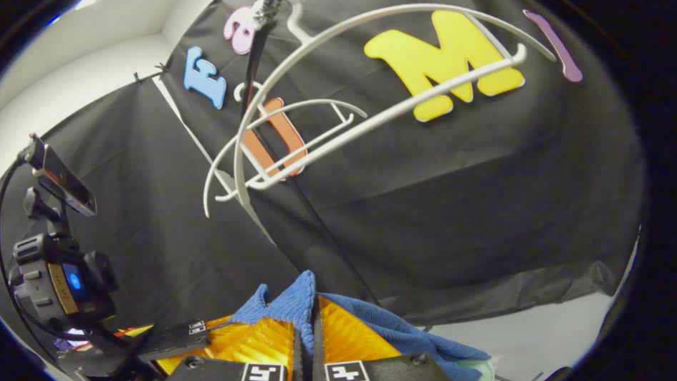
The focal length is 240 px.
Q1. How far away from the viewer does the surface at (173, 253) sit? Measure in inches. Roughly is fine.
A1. approximately 32 in

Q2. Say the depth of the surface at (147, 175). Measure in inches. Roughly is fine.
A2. approximately 30 in

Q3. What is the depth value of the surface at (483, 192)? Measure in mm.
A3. approximately 570 mm

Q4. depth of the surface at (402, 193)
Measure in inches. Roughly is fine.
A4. approximately 27 in

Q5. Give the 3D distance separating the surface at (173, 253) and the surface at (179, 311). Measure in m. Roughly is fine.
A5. approximately 0.32 m

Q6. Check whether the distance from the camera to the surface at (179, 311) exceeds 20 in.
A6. yes

